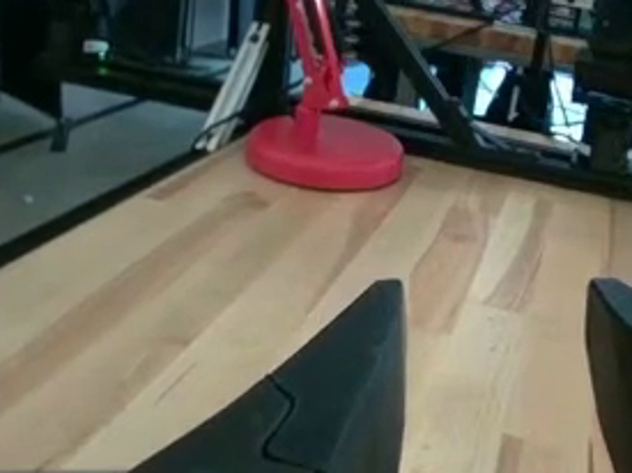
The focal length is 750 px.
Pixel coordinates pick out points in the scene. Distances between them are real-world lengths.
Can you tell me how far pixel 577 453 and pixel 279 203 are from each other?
335 millimetres

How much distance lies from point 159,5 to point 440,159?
1.622 ft

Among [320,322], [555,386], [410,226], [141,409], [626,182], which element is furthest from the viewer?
[626,182]

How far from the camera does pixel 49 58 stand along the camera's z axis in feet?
2.994

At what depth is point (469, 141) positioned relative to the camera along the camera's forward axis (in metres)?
0.749

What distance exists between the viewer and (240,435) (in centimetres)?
6.7

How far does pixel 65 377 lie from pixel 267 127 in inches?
15.55

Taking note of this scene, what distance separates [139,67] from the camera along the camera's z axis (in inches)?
34.99

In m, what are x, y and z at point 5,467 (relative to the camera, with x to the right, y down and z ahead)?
(-0.125, 0.094, 0.337)

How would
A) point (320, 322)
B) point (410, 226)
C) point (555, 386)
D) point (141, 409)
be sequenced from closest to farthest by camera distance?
point (141, 409) < point (555, 386) < point (320, 322) < point (410, 226)

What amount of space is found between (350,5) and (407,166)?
0.203 meters

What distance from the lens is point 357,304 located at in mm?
98

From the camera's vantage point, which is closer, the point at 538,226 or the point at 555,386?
the point at 555,386

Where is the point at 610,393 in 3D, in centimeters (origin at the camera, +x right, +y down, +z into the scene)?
(4.1, 2.2, 10.0)

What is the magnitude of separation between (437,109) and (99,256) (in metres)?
0.377

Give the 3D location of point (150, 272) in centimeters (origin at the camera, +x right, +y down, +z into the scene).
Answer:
(-10.1, 2.2, 49.9)

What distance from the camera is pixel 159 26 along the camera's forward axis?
1.036 metres

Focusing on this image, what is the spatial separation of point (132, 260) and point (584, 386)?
0.973 feet

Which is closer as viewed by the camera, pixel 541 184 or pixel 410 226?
pixel 410 226

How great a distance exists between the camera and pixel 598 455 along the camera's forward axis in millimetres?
359

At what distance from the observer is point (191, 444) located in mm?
66

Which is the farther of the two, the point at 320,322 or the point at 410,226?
the point at 410,226

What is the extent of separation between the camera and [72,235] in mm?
539
